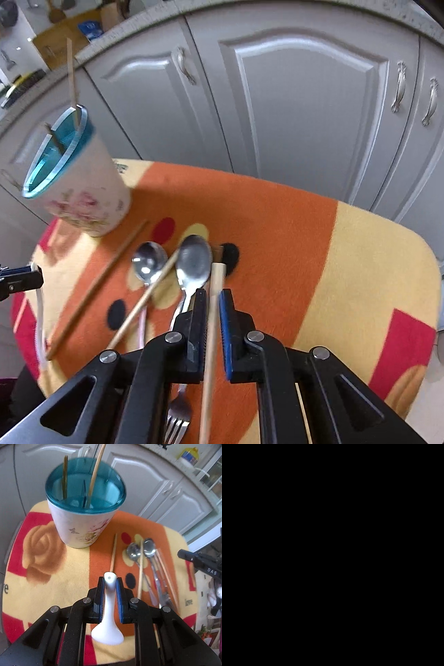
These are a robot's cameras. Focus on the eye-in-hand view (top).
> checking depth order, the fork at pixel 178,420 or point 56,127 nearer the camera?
It looks like the fork at pixel 178,420 is nearer.
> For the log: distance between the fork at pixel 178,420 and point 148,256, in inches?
approx 6.2 in
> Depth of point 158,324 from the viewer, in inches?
I'd estimate 6.8 in.
